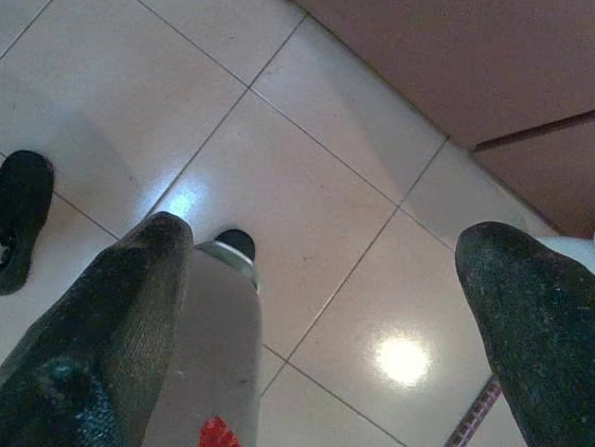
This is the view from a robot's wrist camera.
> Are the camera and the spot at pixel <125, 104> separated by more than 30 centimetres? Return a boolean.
True
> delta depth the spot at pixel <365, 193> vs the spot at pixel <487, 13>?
26.4 centimetres
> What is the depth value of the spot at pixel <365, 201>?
66.1 centimetres
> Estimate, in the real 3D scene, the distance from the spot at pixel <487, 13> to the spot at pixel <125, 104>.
47.0 centimetres
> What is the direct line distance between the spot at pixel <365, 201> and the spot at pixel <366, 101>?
15.5 centimetres
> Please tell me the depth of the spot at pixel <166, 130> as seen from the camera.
61.0 centimetres
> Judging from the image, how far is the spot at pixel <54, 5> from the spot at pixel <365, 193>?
52.0 centimetres
